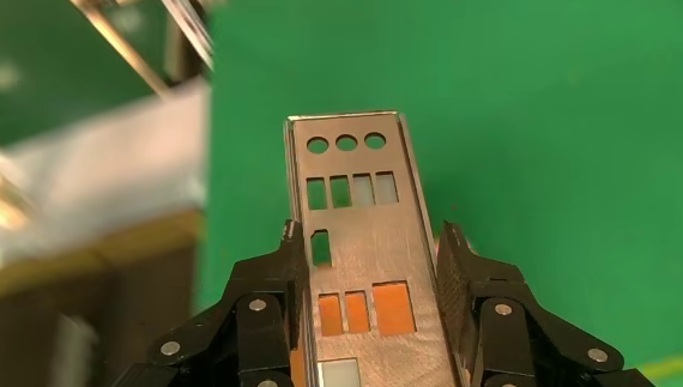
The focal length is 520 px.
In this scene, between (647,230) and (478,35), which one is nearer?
(647,230)

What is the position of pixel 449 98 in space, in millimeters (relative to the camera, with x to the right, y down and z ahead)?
(88, -76, 428)

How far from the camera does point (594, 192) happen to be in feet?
1.13

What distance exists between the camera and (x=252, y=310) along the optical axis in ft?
0.38

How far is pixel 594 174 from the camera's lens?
35.1 centimetres

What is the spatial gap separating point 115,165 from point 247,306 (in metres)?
0.74

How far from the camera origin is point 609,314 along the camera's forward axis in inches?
11.77

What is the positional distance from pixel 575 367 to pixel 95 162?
818 millimetres

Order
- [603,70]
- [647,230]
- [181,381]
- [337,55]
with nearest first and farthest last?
[181,381], [647,230], [603,70], [337,55]

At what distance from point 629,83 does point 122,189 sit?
64.4 cm

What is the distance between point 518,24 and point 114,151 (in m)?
0.61

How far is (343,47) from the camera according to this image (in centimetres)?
50.1

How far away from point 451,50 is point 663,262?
24.2 centimetres

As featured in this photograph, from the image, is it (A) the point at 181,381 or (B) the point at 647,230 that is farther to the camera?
(B) the point at 647,230

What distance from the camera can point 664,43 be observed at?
0.39 meters

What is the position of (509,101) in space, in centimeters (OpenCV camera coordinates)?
(13.0, -7.1, 40.8)

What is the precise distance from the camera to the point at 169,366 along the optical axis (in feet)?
0.33

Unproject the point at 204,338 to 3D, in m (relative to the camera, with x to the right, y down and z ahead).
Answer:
(-0.029, 0.031, 0.110)

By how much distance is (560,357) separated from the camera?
0.11 metres

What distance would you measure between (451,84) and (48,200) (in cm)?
64.4

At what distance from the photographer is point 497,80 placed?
0.42 metres

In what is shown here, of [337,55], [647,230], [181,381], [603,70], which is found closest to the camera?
[181,381]

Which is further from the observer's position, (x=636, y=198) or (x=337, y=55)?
(x=337, y=55)
